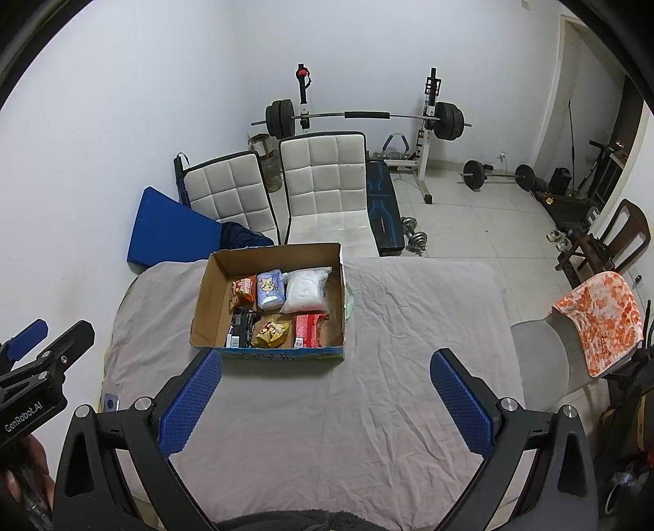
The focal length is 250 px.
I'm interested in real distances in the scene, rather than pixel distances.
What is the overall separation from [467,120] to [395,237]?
1522mm

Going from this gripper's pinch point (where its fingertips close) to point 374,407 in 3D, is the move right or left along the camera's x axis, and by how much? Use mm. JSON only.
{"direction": "right", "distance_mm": 105}

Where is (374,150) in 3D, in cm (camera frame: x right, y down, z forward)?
(46.6, -119.2, 212.6)

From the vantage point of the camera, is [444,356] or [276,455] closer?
[444,356]

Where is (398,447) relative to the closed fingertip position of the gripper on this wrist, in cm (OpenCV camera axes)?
(15.4, 31.9, 29.8)

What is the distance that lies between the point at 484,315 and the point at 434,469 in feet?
1.36

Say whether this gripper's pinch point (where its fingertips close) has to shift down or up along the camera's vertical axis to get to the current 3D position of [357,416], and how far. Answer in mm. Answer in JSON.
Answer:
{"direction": "down", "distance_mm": 259}

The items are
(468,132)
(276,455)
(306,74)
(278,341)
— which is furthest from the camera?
(468,132)

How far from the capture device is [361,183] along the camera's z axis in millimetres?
1173

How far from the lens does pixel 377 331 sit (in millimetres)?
591

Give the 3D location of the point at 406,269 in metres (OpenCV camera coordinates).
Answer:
(0.227, -0.024, 0.673)

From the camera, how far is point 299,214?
4.236 ft

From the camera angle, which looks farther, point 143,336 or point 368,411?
point 143,336

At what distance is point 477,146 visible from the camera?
1.98 m

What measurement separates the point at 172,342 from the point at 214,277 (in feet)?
0.74

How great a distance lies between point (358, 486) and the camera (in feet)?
1.26

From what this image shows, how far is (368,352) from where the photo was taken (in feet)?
1.84

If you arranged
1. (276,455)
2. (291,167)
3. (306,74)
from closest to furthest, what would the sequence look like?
(276,455) → (291,167) → (306,74)

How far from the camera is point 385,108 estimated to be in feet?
5.80

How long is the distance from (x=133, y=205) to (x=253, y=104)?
1569 mm

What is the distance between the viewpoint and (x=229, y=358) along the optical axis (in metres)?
0.57

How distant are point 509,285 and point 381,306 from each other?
1.42 m

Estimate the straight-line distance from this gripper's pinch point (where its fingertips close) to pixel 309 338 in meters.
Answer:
0.43

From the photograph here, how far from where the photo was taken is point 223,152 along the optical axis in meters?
1.41

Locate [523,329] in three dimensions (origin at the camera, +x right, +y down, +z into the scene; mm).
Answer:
(857, 222, 825)

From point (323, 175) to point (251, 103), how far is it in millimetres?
1286
